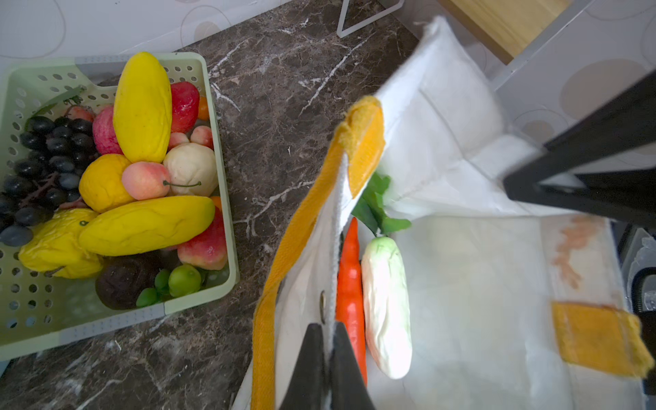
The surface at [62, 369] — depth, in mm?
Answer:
approx. 249 millimetres
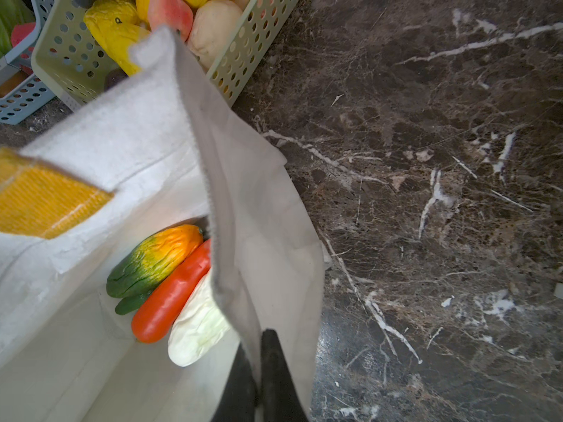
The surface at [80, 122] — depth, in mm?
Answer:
approx. 73 millimetres
